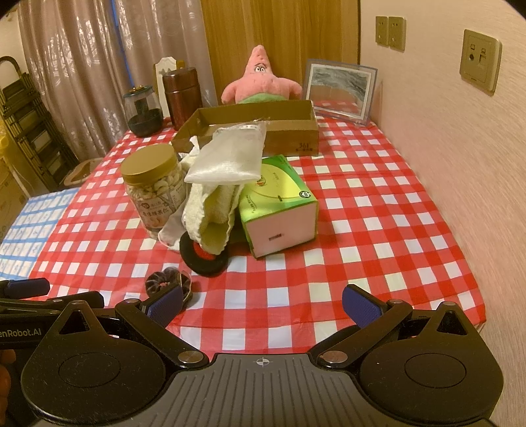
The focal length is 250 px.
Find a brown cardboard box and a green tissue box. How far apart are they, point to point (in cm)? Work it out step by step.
Brown cardboard box: pixel (291, 120), depth: about 65.4 cm
Green tissue box: pixel (278, 208), depth: about 29.5 cm
Gap in the image plane: about 29.0 cm
Depth gap = 65.4 - 29.5 = 35.9 cm
Total distance = sqrt(gap in the image plane^2 + depth gap^2) = sqrt(29.0^2 + 35.9^2) = 46.1 cm
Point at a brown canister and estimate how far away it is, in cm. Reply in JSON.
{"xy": [181, 83], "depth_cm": 60.1}
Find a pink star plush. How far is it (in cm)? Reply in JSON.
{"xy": [258, 80], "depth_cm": 60.6}
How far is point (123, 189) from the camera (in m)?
0.517
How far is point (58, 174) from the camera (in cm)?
165.3
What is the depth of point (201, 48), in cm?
124.7
